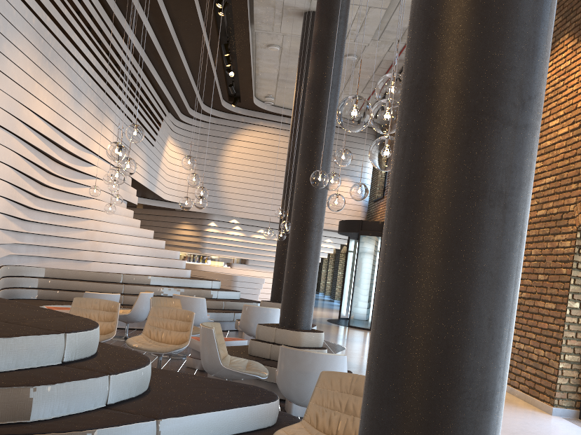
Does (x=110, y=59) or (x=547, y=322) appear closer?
(x=547, y=322)

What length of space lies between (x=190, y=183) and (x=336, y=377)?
4.31 meters

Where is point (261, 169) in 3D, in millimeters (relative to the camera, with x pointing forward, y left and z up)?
(19441, 897, 1460)

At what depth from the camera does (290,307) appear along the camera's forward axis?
6848 mm

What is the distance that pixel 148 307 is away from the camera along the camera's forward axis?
362 inches

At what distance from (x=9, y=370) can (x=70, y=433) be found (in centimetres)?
50

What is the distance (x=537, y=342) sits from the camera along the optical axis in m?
7.88

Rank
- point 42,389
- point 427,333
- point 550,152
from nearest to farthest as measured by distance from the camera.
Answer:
point 427,333 < point 42,389 < point 550,152

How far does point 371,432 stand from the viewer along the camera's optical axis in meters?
1.60

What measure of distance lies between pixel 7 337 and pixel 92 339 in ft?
2.12

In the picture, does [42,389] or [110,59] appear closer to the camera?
[42,389]

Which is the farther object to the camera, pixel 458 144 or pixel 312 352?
pixel 312 352

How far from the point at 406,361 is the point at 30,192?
799 cm

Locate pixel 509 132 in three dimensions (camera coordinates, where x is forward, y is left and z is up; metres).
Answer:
(1.57, -0.54, 0.21)

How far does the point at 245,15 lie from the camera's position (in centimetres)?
1200

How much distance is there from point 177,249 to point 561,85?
1379cm

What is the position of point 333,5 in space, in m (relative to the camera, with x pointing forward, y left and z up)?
(7.09, -0.46, 2.30)

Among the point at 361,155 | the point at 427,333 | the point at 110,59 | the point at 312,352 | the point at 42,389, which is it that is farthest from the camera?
the point at 361,155

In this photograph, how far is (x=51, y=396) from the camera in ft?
9.15

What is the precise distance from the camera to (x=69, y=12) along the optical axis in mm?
8761

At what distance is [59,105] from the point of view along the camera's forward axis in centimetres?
835

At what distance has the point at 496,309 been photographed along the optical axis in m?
1.55

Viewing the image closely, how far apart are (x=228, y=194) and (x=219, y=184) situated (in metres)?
0.39
